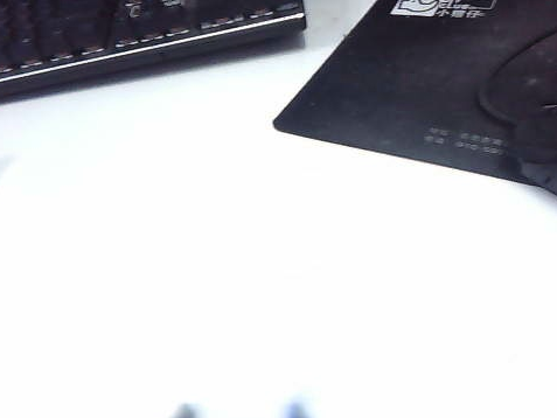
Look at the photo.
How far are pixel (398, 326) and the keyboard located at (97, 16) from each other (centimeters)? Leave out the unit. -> 32.8
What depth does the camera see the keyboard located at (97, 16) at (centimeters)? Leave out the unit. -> 40.7
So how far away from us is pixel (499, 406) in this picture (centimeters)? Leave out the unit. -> 19.0
